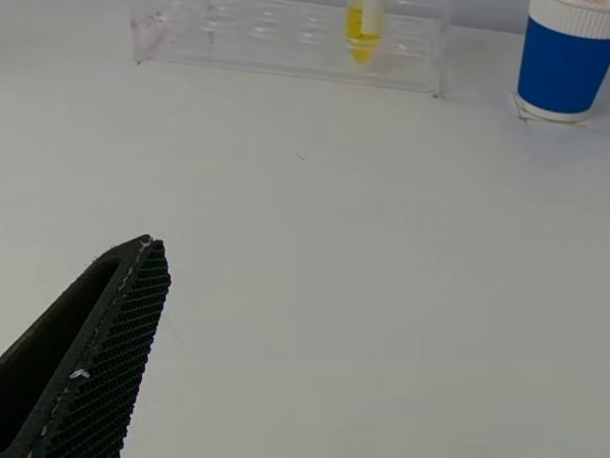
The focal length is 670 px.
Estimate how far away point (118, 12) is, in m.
0.578
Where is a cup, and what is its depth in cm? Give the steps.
Position in the image: (577, 28)
Opposite edges: (564, 122), (585, 0)
Apparent size = √((585 − 564)² + (122 − 0)²) = 124 px
Actual size ≈ 9.0 cm
Distance = focal length × actual size / apparent size = 670 × 9.0 / 124 = 48.6 cm
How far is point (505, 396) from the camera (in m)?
0.287
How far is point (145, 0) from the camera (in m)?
0.499
